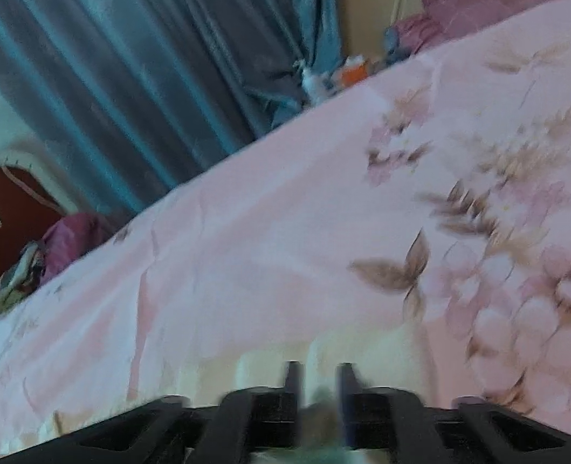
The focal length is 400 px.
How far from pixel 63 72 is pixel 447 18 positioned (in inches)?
53.22

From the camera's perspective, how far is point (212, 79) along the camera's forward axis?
1323mm

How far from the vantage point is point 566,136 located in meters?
0.217

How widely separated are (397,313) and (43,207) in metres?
1.751

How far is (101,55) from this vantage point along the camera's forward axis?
4.029 ft

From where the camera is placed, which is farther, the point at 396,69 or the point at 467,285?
the point at 396,69

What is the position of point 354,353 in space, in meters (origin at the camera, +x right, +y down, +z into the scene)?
(0.034, 0.060, 0.191)

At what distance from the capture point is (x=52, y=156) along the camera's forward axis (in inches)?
55.24

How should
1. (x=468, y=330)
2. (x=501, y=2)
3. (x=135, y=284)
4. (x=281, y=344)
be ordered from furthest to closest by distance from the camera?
(x=501, y=2), (x=135, y=284), (x=281, y=344), (x=468, y=330)

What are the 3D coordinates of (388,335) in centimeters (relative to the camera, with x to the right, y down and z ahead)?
(5.1, 5.1, 19.1)

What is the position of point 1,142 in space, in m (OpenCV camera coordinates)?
(-1.213, -0.414, 1.372)

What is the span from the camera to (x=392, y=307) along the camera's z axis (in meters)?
0.208

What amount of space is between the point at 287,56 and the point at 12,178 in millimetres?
1232

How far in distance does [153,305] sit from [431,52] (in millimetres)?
362

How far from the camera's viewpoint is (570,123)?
0.728 feet

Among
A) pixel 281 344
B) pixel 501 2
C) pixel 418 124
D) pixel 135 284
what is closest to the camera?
pixel 281 344

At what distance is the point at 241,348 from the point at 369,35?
1362 millimetres

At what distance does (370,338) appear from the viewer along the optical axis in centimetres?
19.6

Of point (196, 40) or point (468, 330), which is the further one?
point (196, 40)

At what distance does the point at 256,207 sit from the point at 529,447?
0.284 meters

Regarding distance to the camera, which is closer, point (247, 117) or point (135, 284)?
point (135, 284)

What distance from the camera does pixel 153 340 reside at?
0.931ft

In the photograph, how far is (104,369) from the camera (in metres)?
0.290
